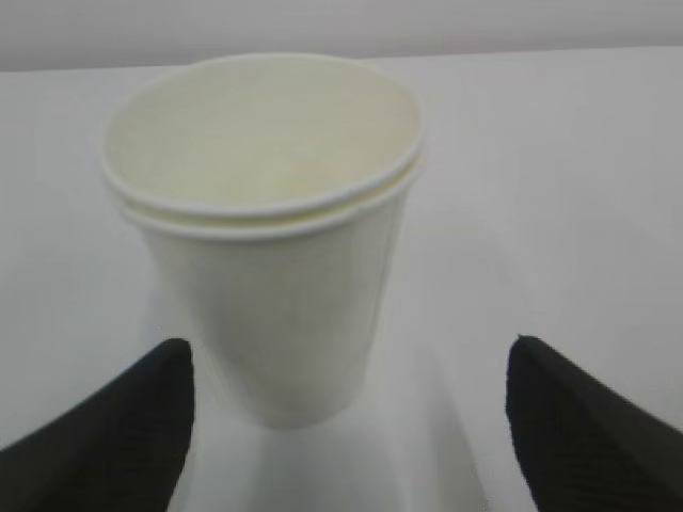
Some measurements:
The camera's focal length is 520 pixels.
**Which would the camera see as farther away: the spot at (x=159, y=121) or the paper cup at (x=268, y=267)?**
The spot at (x=159, y=121).

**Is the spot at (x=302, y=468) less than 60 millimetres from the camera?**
No.

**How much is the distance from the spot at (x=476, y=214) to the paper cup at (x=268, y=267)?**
About 140 millimetres.

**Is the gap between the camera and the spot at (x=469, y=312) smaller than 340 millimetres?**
Yes.

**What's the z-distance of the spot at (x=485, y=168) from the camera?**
About 254 millimetres.

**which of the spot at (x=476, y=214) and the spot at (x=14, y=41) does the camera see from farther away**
The spot at (x=14, y=41).

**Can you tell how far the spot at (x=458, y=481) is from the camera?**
About 138 millimetres.

